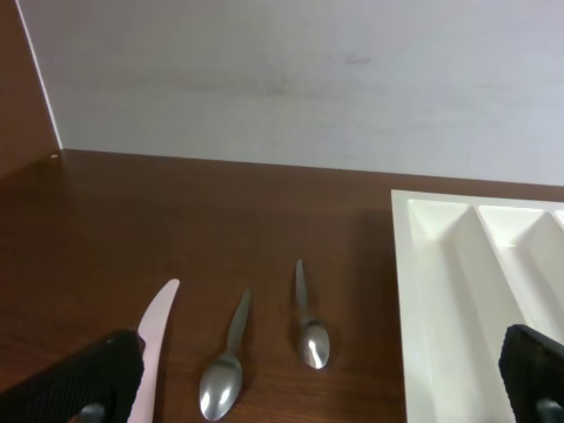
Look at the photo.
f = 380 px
* **axial distance tip to the pink knife at column 154, row 335:** 167 mm.
* **the pink knife at column 154, row 335 left-right offset:** 141 mm to the left.
